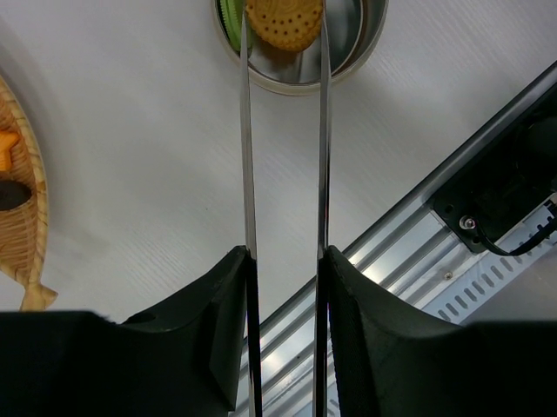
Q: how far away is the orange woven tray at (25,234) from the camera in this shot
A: 271 millimetres.
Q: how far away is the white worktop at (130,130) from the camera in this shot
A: 274 millimetres.
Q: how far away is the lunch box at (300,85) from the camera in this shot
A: 225 millimetres.
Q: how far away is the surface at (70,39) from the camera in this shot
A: 255 millimetres.
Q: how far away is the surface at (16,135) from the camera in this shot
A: 257 millimetres.
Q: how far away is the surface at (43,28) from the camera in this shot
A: 253 millimetres.
